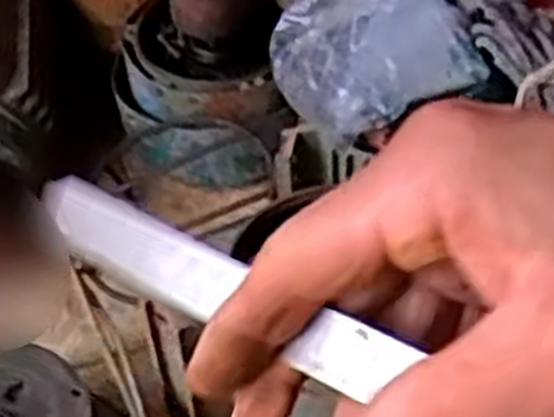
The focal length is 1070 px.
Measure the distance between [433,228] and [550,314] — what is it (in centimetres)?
3.1

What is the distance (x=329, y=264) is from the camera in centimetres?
24.1

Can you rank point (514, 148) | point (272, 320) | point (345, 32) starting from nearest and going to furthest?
point (514, 148), point (272, 320), point (345, 32)

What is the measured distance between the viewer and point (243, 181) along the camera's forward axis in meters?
1.03

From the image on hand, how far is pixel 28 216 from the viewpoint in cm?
93.4

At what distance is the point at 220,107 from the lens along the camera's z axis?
0.95 meters

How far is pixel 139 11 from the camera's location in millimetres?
1032

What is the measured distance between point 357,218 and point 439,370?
0.124ft

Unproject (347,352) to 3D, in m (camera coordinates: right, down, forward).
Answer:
(0.017, 0.035, 0.257)

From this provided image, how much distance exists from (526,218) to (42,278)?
80.2cm

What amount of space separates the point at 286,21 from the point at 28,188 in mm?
267

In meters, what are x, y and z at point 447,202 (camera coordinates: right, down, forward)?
(0.036, -0.001, 0.227)

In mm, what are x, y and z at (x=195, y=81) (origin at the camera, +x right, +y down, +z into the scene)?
(-74, -114, 962)

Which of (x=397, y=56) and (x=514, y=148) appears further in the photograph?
(x=397, y=56)

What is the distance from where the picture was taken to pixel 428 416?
22.1 centimetres

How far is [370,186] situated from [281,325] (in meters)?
0.04

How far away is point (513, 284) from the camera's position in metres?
0.23

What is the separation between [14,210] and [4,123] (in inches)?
3.07

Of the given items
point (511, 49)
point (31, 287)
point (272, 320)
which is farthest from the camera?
point (31, 287)

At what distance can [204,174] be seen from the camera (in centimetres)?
100.2

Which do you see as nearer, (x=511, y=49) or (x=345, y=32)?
(x=511, y=49)

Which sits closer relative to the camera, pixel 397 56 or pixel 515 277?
pixel 515 277

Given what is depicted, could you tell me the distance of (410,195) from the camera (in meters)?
0.23
